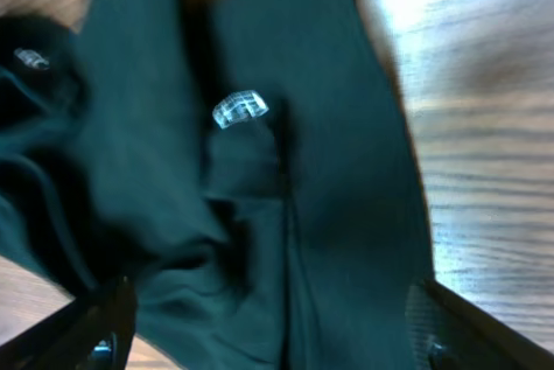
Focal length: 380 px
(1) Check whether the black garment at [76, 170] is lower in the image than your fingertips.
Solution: No.
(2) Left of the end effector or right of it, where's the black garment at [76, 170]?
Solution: Relative to the end effector, the black garment at [76, 170] falls on the left.
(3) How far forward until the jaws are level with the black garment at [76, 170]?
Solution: In the gripper's forward direction, the gap from the tips to the black garment at [76, 170] measures 81 mm.
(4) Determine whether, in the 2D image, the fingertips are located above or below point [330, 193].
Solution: In the 2D image, the fingertips are below point [330, 193].
